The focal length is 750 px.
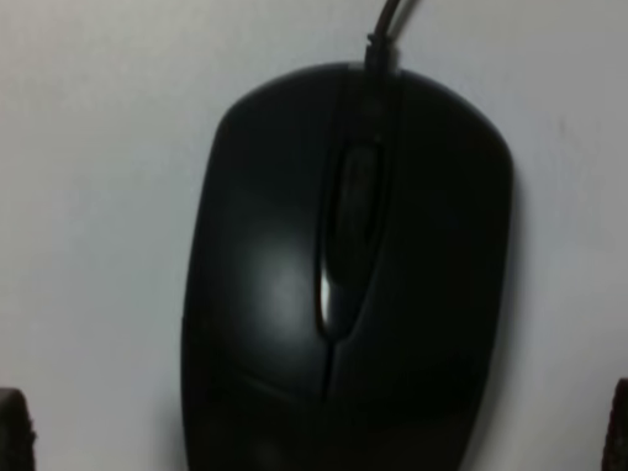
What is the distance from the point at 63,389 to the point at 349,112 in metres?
0.091

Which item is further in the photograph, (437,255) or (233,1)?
(233,1)

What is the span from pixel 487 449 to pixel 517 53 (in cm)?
8.3

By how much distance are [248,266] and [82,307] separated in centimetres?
5.5

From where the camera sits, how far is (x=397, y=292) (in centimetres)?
12.8

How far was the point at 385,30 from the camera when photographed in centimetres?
15.2

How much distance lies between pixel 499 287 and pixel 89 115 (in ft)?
0.302

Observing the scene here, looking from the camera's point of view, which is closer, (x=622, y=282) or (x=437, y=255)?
(x=437, y=255)

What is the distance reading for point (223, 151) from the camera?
0.136m

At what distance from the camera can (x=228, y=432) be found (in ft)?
0.431

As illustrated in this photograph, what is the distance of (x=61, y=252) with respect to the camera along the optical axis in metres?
0.164

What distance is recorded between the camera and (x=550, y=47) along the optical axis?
0.153 meters

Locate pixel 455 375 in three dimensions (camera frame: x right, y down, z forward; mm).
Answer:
(24, 24, 129)

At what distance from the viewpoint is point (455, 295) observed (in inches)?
5.13

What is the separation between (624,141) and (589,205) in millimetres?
14

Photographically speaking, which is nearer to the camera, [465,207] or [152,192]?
[465,207]

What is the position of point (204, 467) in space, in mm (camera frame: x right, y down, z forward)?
(-20, 42, 136)

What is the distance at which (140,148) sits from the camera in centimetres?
16.1

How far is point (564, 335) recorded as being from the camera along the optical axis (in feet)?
0.520

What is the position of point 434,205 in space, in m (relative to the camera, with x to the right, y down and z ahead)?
(0.021, -0.005, 0.131)

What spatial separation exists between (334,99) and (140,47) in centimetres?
5.0
